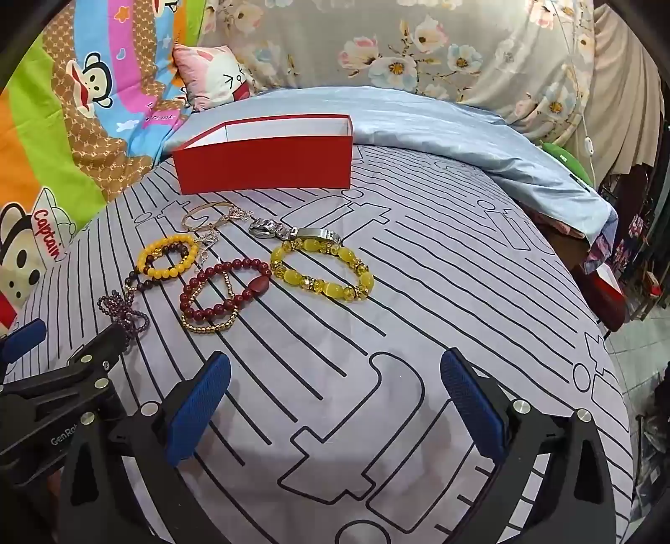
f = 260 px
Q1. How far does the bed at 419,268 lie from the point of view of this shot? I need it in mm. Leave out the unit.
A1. 200

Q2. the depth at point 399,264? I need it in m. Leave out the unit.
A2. 0.203

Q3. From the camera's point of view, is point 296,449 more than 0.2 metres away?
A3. No.

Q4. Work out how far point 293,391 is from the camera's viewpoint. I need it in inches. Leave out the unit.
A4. 5.1

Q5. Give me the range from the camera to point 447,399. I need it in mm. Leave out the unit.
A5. 125

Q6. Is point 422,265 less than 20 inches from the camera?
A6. Yes.

